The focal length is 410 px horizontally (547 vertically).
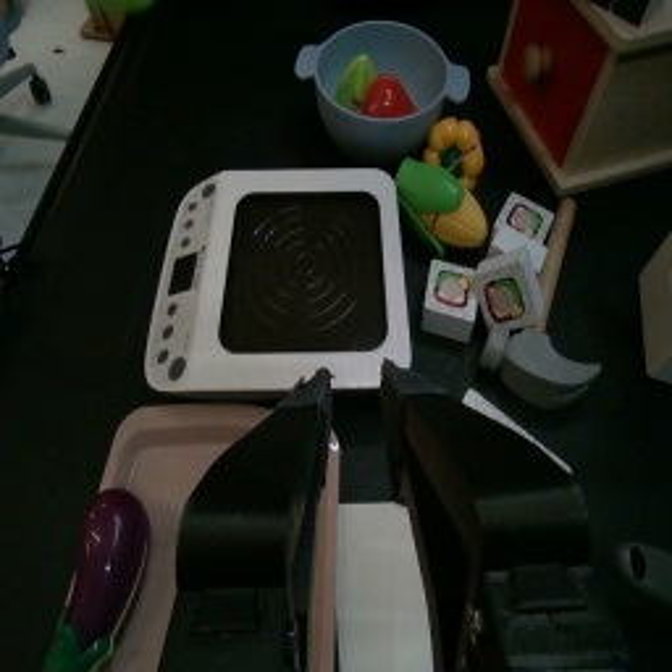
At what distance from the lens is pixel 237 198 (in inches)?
13.19

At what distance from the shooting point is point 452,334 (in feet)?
0.999

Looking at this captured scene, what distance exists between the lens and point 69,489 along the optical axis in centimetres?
26.9

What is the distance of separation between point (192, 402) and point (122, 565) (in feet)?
0.297

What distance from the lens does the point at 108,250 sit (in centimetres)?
36.4

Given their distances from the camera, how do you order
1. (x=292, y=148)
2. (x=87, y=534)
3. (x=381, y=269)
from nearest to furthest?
(x=87, y=534)
(x=381, y=269)
(x=292, y=148)

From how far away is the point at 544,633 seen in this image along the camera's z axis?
65mm

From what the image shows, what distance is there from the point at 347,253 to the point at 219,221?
0.105 m

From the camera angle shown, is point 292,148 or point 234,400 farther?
point 292,148

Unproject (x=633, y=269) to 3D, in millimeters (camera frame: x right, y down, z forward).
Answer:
(251, -41, 346)

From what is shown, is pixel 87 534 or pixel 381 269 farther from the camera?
pixel 381 269

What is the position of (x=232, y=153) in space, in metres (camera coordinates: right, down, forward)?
(-0.109, -0.140, 0.425)

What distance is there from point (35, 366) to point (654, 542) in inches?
17.05

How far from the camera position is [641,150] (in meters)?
0.373

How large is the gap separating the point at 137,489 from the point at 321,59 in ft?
1.039

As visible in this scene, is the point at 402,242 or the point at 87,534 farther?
the point at 402,242

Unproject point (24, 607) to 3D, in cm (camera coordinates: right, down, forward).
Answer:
(-18.2, 11.9, 23.7)

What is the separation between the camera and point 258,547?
7.1cm

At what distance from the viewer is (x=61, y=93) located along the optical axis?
1.893m

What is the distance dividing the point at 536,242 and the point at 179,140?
1.175 feet

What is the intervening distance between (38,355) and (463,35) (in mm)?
537

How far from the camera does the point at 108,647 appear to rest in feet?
0.717

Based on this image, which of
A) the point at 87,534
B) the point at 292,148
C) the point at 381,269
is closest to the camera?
the point at 87,534
